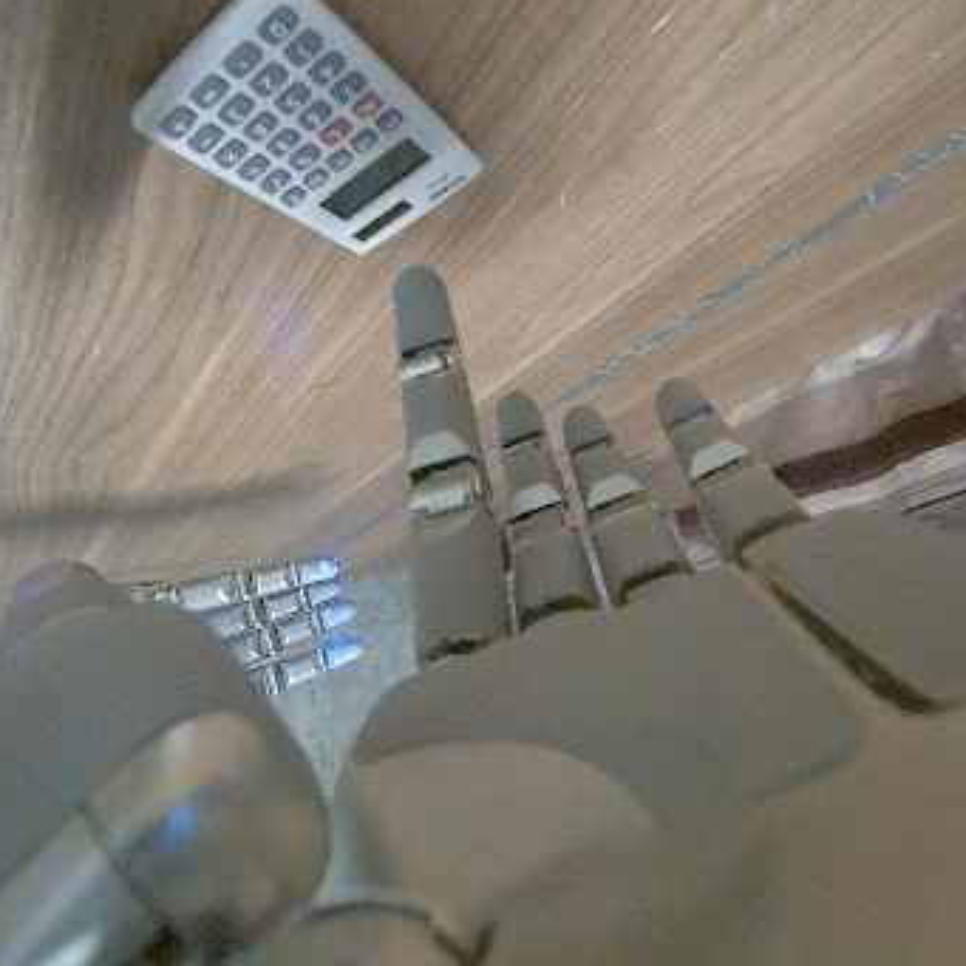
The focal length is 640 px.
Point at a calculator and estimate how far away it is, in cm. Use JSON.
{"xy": [279, 103], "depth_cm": 16.1}
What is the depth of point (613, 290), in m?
0.323
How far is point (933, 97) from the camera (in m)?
0.245
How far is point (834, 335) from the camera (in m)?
0.503
